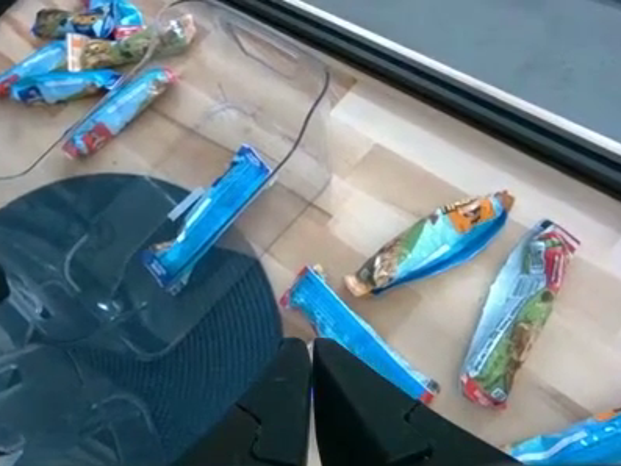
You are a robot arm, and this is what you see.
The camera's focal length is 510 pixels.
### Does the wrapper at (526, 286) fit in 2.1 cm of space side to side?
1) No 2) Yes
1)

### So how long's the wrapper at (526, 286)?
1) 13.0 cm 2) 28.4 cm
1)

